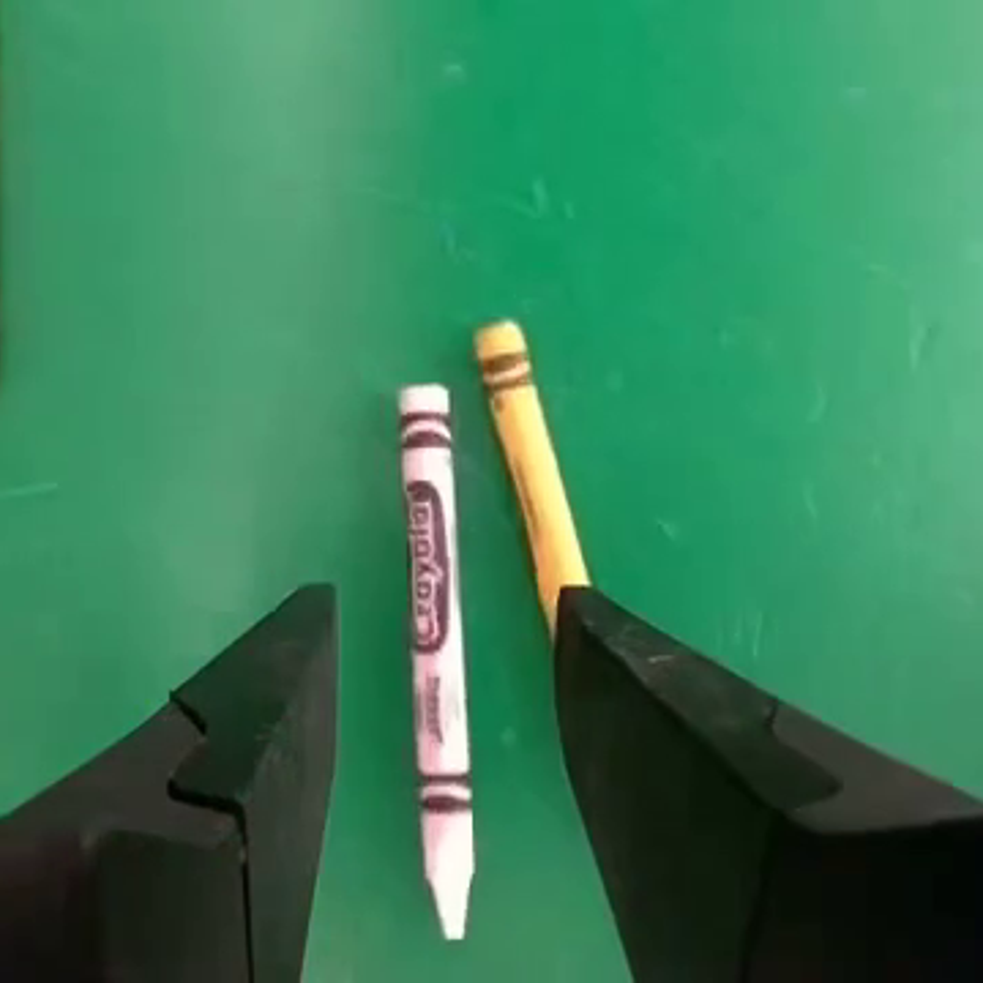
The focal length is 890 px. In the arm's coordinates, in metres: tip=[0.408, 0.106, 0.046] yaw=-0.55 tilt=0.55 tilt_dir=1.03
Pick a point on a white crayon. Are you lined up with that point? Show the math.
White crayon: at (430, 656)
Going straight down, the gripper lands at: (443, 642)
Error right in the image ≈ -0.003 m
Error up in the image ≈ -0.003 m
Image right, in the arm's axes = (cos(yaw), sin(yaw)) = (cos(-0.55), sin(-0.55)) = (0.853, -0.523)
Image up, in the arm's axes = (-sin(yaw), cos(yaw)) = (0.523, 0.853)
Move = error right × image right + error up × image up = -0.003 × (0.853, -0.523) + (-0.003) × (0.523, 0.853) = (-0.004, -0.001) m
New position = tip + move = (0.408, 0.106) + (-0.004, -0.001) = (0.404, 0.105) m
Length of the move = √((-0.004)² + (-0.001)²) = 0.004 m
Lined up (within 0.02 m)? 0.004 < 0.02, so yes
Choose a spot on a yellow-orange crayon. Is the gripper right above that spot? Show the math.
Yellow-orange crayon: at (531, 479)
Going straight down, the gripper lands at: (443, 642)
Error right in the image ≈ 0.015 m
Error up in the image ≈ 0.028 m
Image right, in the arm's axes = (cos(yaw), sin(yaw)) = (cos(-0.55), sin(-0.55)) = (0.853, -0.523)
Image up, in the arm's axes = (-sin(yaw), cos(yaw)) = (0.523, 0.853)
Move = error right × image right + error up × image up = 0.015 × (0.853, -0.523) + 0.028 × (0.523, 0.853) = (0.027, 0.016) m
New position = tip + move = (0.408, 0.106) + (0.027, 0.016) = (0.435, 0.122) m
Length of the move = √(0.027² + 0.016²) = 0.031 m
Lined up (within 0.02 m)? 0.031 ≥ 0.02, so no
